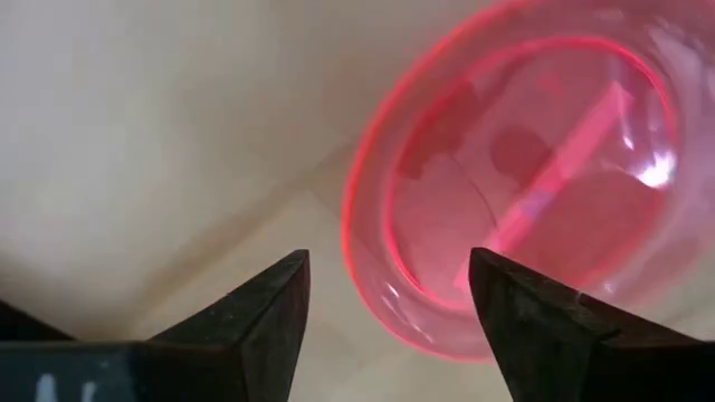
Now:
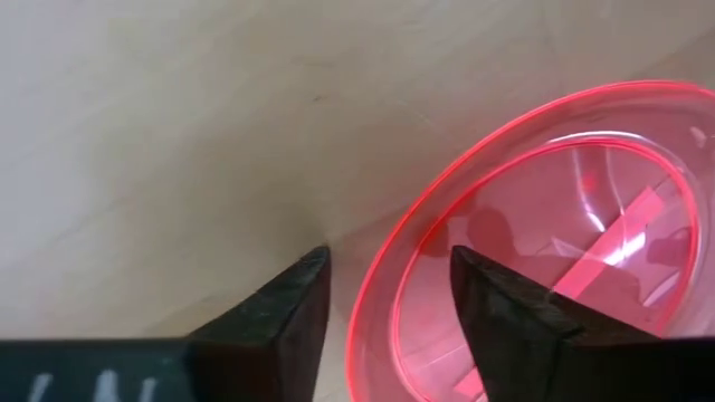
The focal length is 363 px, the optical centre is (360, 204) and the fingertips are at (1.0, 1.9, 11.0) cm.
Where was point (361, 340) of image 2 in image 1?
[356, 238]
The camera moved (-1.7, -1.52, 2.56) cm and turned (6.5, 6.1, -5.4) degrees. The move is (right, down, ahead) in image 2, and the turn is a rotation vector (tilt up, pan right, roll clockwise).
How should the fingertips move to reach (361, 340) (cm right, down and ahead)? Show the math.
Same point in image 1: (356, 238)
Lens distortion: small
Corrected for the turn = (356, 238) rotated by (-6.5, -6.1, 5.4) degrees = (312, 278)
Shift in y = 278 - 340 = -62 px
Pixels from centre = 278 - 204 = 74 px
Depth = (focal length · move down - pixels from centre · move ahead) / shift = (363 · (-1.52) - 74 · 2.56) / (-62) = (-551.76 - 189.44) / (-62) = -741.2 / (-62) = 12.0 cm
Right of the camera = (x - centre x) · depth / focal length = (361 - 360) · 12.0 / 363 = 0.0 cm
Down from the camera = (y - centre y) · depth / focal length = (340 - 204) · 12.0 / 363 = 4.5 cm
From the fingertips = (right, down, depth) - fingertips = (0.0, 4.5, 12.0) - (1.0, 1.9, 11.0) = (-1.0, 2.6, 1.0) cm
Between the fingers? no
